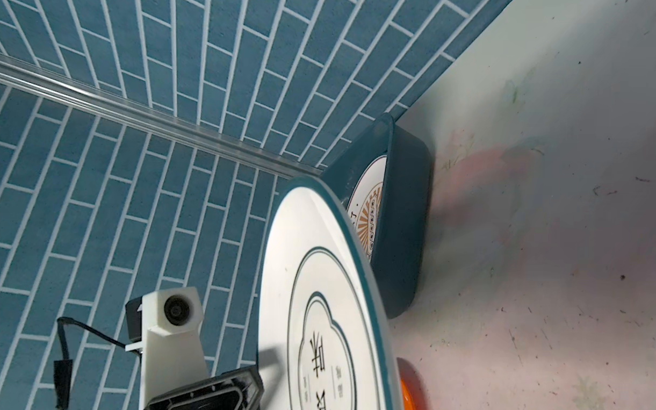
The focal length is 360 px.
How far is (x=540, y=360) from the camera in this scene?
23.3cm

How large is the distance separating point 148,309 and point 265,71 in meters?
0.456

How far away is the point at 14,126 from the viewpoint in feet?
2.480

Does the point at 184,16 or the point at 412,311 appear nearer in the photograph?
the point at 412,311

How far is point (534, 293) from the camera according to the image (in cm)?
25.6

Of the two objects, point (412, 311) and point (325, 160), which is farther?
point (325, 160)

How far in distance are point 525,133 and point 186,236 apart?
659mm

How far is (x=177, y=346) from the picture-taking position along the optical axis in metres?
0.261

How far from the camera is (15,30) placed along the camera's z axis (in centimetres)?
69.4

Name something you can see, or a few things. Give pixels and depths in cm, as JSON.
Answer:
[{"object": "teal plastic bin", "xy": [408, 232], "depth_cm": 40.9}]

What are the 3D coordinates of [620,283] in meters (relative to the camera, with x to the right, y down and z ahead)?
(0.185, 0.045, 0.196)

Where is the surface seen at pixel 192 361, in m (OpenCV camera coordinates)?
(-0.091, 0.103, 0.262)

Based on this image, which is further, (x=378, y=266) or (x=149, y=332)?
(x=378, y=266)

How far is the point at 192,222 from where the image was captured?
0.791 meters

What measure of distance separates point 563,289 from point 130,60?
28.09 inches

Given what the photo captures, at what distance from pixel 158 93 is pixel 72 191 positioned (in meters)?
0.220

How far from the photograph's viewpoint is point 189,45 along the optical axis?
63.0 cm

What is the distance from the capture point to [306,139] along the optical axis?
0.794 meters
